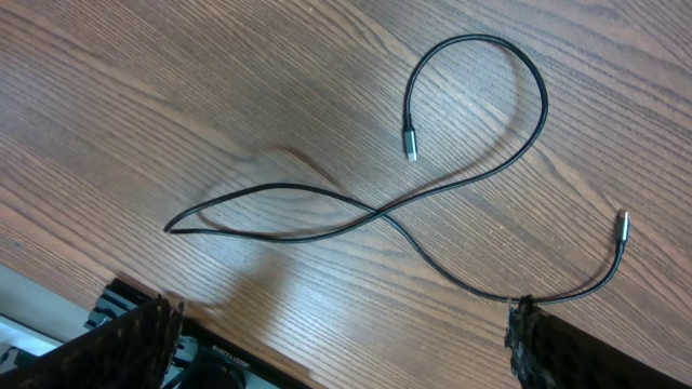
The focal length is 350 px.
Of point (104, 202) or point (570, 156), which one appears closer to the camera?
point (570, 156)

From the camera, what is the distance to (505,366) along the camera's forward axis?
1.333 feet

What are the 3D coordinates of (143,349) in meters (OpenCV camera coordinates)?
(-0.048, 0.036, 0.081)

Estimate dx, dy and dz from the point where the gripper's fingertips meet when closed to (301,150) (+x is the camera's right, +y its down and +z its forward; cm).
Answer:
(-4.4, -7.7, 24.5)

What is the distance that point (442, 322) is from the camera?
0.391m

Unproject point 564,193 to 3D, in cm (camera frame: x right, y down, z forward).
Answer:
(21.4, -0.2, 34.4)

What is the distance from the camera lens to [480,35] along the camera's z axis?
0.304 m

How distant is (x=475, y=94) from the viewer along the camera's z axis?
0.320m

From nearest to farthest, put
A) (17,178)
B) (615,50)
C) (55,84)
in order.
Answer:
(615,50), (55,84), (17,178)

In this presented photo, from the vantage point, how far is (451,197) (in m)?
0.349

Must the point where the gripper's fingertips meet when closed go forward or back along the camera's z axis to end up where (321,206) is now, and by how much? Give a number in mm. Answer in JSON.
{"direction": "forward", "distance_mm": 261}

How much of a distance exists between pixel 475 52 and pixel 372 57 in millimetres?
91

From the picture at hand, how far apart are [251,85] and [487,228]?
27.0cm

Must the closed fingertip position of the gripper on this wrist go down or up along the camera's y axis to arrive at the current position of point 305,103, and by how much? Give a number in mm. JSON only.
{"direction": "up", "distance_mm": 120}

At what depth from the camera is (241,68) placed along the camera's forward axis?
1.052 ft

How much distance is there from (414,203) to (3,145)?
1.363 ft

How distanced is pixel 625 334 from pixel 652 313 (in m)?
0.035

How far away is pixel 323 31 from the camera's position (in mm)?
309

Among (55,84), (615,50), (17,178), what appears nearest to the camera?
(615,50)

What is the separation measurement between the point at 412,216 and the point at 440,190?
38mm

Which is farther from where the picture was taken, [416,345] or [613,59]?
[416,345]

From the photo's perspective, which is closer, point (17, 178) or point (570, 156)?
point (570, 156)

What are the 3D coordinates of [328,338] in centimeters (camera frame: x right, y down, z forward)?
(-2.3, 16.5, 40.3)

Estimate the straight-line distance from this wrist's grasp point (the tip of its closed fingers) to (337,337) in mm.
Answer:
333

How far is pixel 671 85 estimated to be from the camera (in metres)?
0.312

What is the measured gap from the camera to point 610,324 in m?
0.385

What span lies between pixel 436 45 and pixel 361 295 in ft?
0.857
